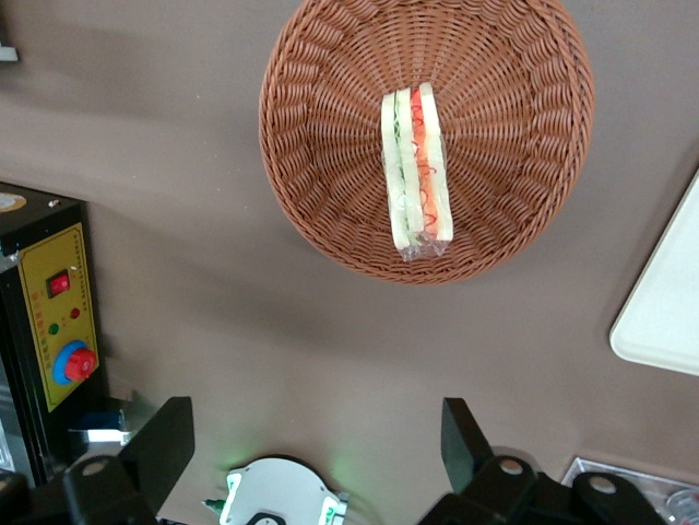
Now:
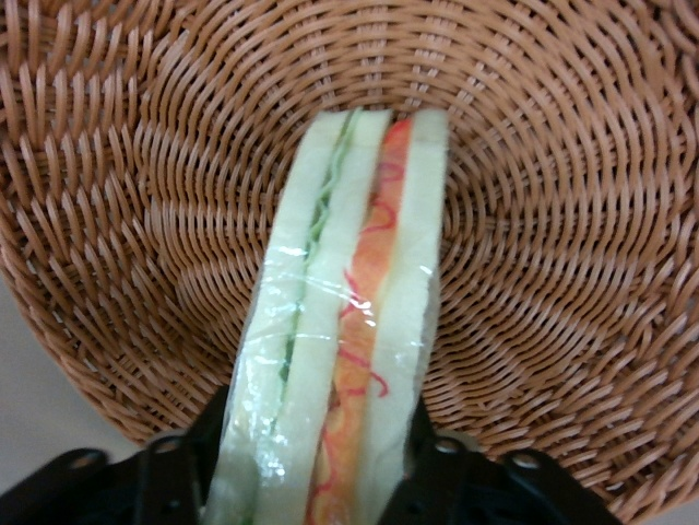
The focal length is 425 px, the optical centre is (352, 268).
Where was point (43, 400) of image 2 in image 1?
[269, 277]
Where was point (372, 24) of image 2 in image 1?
[394, 58]
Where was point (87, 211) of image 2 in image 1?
[297, 160]
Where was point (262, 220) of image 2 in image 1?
[365, 148]
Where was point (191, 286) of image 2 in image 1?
[338, 187]
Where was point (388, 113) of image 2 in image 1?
[408, 88]
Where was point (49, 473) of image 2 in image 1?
on the gripper
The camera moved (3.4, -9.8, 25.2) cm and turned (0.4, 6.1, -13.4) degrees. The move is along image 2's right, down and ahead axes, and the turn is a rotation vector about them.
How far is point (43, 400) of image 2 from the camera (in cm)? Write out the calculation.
In image 1: (269, 277)
Lens distortion: small
Without the rotation = (269, 277) rotated by (-0.4, -6.1, 13.4) degrees = (221, 255)
Disparity in x = 221 - 43 = 178 px
Pixels from centre = 221 - 352 = -131 px
Depth = (focal length * move right - pixels from centre * move ahead) / disparity = (425 * 3.4 - (-131) * 25.2) / 178 = (1445 - (-3301.2)) / 178 = 4746.2 / 178 = 26.7 cm
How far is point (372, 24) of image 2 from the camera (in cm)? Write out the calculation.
In image 1: (394, 58)
Lens distortion: small
Without the rotation = (394, 58) rotated by (-0.4, -6.1, 13.4) degrees = (395, 74)
Disparity in y = 74 - 24 = 50 px
Pixels from centre = 74 - 268 = -194 px
Depth = (focal length * move down - pixels from centre * move ahead) / disparity = (425 * (-9.8) - (-194) * 25.2) / 50 = (-4165 - (-4888.8)) / 50 = 723.8 / 50 = 14.5 cm
